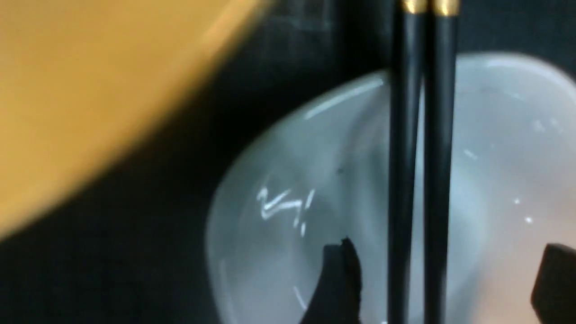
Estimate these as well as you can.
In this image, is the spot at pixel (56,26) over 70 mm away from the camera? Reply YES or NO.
YES.
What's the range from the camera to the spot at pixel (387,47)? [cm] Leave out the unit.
13.9
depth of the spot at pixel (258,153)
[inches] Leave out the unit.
5.6
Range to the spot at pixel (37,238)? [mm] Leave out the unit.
138
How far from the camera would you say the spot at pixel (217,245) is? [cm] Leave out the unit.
14.9
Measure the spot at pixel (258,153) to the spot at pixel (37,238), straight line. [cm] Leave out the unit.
8.0
